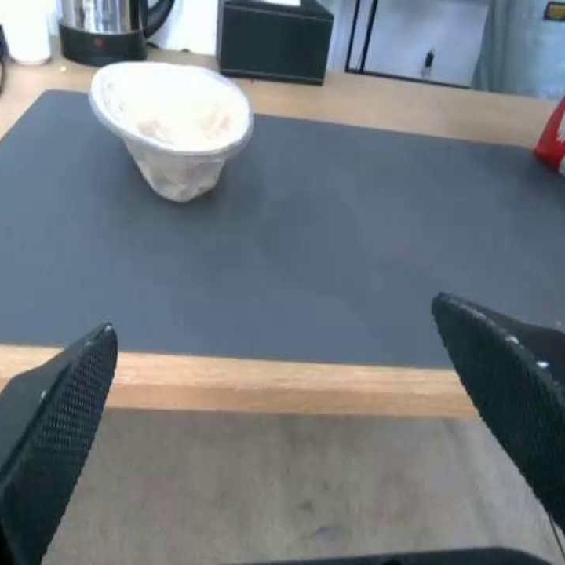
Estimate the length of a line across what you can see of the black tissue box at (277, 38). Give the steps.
True span ≈ 20.0 cm
Opposite edges: (218, 34), (329, 43)
Apparent span = √((329 − 218)² + (43 − 34)²) = 111 px
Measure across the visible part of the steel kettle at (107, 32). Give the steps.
True span ≈ 15.8 cm
Opposite edges: (60, 32), (153, 32)
Apparent span = 153 − 60 = 93 px
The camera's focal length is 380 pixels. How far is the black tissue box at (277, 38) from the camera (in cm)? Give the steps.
Depth = focal length × true span / apparent span = 380 × 20.0 / 111 = 68.5 cm
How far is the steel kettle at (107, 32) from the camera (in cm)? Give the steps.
Depth = focal length × true span / apparent span = 380 × 15.8 / 93 = 64.6 cm
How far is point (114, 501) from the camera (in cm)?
92.5
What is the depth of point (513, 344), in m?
0.086
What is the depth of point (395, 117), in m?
0.637
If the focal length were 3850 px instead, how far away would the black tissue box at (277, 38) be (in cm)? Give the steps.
Depth = focal length × true span / apparent span = 3850 × 20.0 / 111 = 693.7 cm
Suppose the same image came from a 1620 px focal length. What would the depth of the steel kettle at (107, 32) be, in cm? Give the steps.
Depth = focal length × true span / apparent span = 1620 × 15.8 / 93 = 275.2 cm
